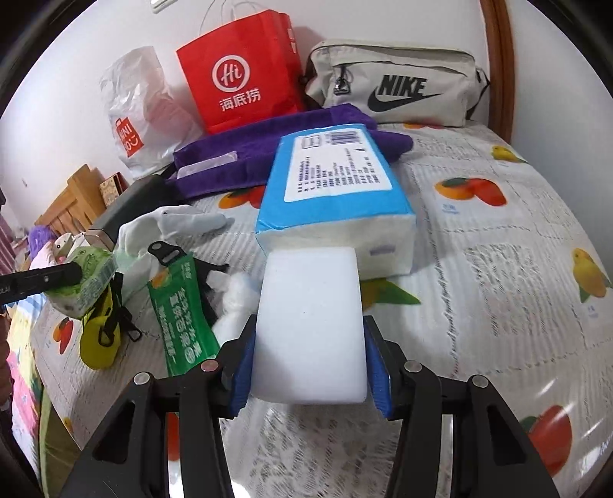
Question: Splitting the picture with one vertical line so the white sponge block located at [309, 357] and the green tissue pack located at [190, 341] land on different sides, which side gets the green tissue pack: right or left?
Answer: left

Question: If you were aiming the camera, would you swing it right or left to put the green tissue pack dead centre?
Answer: left

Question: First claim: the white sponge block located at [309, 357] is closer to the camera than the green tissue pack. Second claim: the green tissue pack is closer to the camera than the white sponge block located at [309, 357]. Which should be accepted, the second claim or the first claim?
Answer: the first claim

